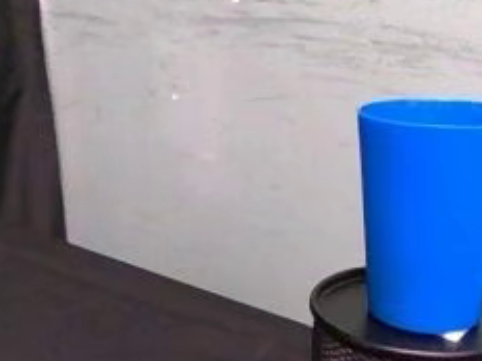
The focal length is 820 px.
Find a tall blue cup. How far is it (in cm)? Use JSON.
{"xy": [443, 160], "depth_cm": 28.5}
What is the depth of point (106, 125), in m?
1.042
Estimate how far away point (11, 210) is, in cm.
108.1
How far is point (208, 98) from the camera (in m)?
0.911
